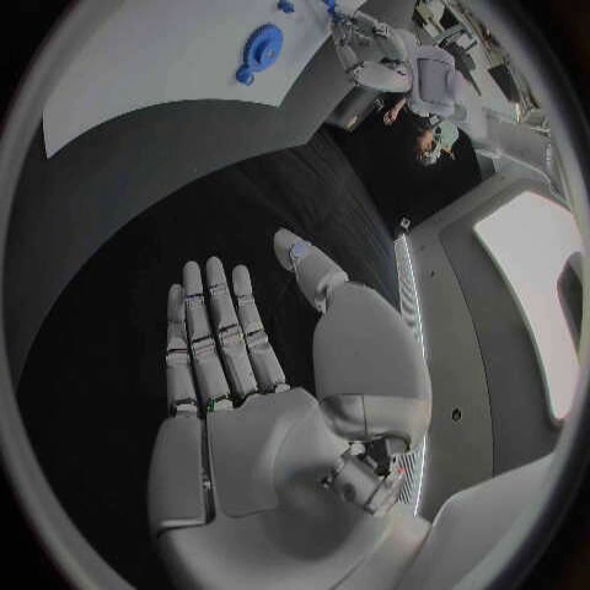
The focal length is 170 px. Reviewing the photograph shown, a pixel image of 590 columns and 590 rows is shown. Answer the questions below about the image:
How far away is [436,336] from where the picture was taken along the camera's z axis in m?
1.116

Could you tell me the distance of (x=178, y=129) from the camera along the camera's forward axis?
0.472ft

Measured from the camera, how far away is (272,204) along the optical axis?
792mm

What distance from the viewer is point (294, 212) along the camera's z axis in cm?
87.5

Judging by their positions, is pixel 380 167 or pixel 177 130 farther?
pixel 380 167

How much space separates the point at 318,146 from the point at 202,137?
5.263ft

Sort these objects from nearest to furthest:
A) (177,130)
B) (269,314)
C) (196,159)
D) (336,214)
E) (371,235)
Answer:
1. (177,130)
2. (196,159)
3. (269,314)
4. (336,214)
5. (371,235)

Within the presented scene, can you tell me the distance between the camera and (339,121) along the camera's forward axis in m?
0.896

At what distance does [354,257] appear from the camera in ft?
3.835

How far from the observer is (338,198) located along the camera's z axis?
1.288 metres

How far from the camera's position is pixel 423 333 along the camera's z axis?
1.254 meters

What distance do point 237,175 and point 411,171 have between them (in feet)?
7.013

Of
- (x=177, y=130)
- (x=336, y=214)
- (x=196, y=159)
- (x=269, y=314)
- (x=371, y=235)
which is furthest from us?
(x=371, y=235)

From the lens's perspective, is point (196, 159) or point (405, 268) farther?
point (405, 268)

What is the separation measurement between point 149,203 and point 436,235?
248.4cm

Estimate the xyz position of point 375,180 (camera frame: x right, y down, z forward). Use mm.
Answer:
(1140, -1227, 1888)

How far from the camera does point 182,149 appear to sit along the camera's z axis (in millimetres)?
174

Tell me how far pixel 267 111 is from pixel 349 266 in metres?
0.949

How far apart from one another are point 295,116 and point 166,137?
1.203 ft

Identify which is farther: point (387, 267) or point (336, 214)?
point (387, 267)

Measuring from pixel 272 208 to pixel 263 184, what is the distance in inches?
4.84

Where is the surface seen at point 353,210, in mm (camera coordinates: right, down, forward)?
(586, -623, 1434)

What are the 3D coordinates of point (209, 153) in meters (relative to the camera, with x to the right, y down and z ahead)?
(-0.141, -0.195, 0.230)
